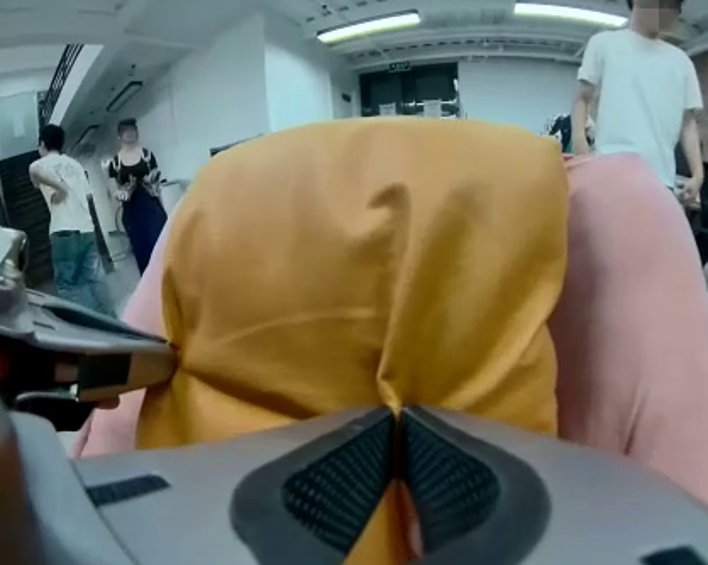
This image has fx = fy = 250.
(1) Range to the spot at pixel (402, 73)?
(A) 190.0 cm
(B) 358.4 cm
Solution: (B)
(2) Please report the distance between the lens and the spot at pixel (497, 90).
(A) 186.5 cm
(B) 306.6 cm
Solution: (B)
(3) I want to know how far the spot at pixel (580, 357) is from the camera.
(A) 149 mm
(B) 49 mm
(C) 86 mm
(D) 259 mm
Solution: (A)
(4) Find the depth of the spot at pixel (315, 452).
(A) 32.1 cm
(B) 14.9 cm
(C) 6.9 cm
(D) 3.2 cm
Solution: (C)
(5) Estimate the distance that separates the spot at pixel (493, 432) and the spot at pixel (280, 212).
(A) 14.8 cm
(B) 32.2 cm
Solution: (A)
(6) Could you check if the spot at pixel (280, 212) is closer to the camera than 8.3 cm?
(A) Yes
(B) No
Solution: (B)
